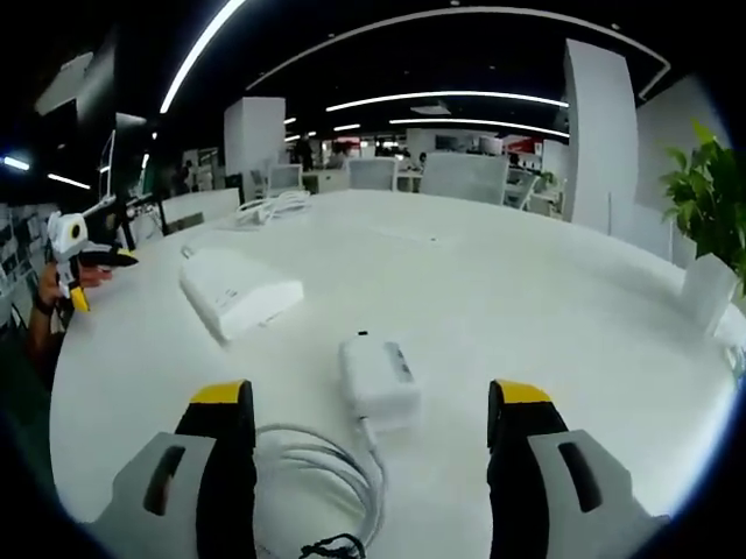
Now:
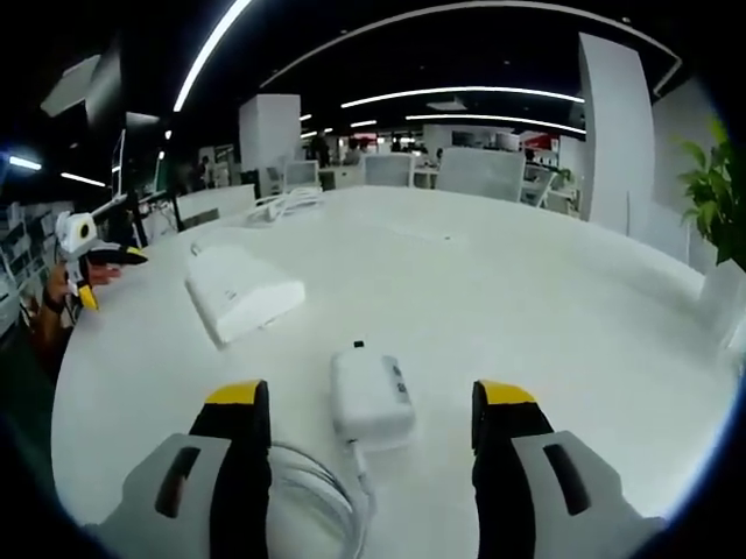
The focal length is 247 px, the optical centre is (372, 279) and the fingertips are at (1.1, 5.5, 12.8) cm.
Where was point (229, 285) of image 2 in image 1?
[227, 285]
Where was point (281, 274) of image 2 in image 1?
[276, 273]
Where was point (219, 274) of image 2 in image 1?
[214, 275]
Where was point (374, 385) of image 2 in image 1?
[380, 367]
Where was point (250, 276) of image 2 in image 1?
[246, 276]
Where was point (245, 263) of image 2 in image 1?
[239, 264]
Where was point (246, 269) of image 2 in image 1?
[241, 270]
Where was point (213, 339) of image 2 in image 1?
[215, 337]
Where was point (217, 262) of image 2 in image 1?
[210, 264]
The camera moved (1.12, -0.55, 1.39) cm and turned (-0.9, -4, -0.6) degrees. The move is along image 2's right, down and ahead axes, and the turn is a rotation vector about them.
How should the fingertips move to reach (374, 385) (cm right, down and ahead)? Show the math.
Same point in image 1: (380, 367)
Lens distortion: small
With the camera's turn undone = (380, 367) rotated by (0.9, 4, 0.6) degrees = (396, 363)
Disparity in x = 396 - 374 = 22 px
Pixels from centre = 396 - 372 = 24 px
Depth = (focal length · move right - pixels from centre · move ahead) / disparity = (247 · 1.12 - 24 · 1.39) / 22 = (276.64 - 33.36) / 22 = 243.28 / 22 = 11.1 cm
Right of the camera ≈ 0.1 cm
Down from the camera ≈ 5.1 cm
From the fingertips = (right, down, depth) - fingertips = (0.1, 5.1, 11.1) - (1.1, 5.5, 12.8) = (-1.0, -0.4, -1.7) cm
Would the fingertips close on that exact spot? yes
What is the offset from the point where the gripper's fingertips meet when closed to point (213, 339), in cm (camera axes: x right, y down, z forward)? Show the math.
Same point in image 1: (215, 337)
Lens distortion: large, but it has little effect on this depth
With the camera's turn undone = (215, 337) rotated by (0.9, 4, 0.6) degrees = (238, 329)
Disparity in x = 238 - 213 = 25 px
Pixels from centre = 238 - 372 = -134 px
Depth = (focal length · move right - pixels from centre · move ahead) / disparity = (247 · 1.12 - (-134) · 1.39) / 25 = (276.64 - (-186.26)) / 25 = 462.9 / 25 = 18.5 cm
Right of the camera ≈ -14.2 cm
Down from the camera ≈ 5.4 cm
From the fingertips = (right, down, depth) - fingertips = (-14.2, 5.4, 18.5) - (1.1, 5.5, 12.8) = (-15.3, -0.1, 5.7) cm
Would the fingertips close on that exact spot? no
